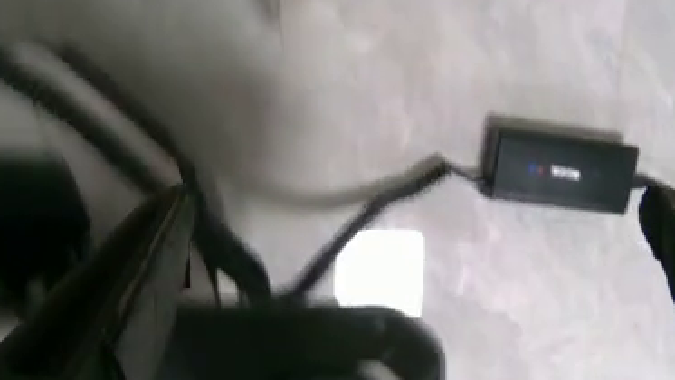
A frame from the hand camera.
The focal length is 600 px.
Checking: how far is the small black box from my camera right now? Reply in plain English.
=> Seen from the camera, the small black box lies at a depth of 81.9 centimeters.
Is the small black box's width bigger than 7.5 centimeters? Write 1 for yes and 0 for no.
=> 1
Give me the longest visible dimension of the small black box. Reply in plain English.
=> The physical length of the small black box comes to roughly 21.5 centimeters.
